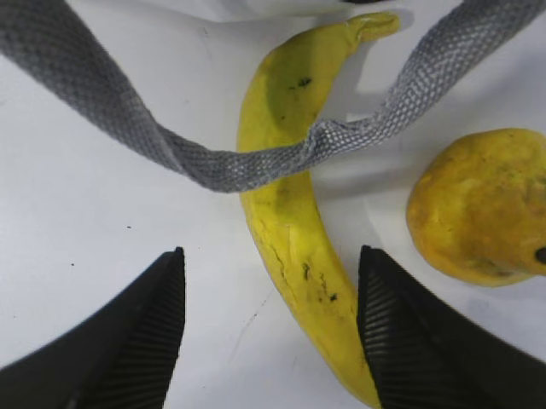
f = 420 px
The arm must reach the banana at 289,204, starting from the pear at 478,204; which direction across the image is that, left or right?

Left

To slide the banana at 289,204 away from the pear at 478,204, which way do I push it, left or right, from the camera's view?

Left

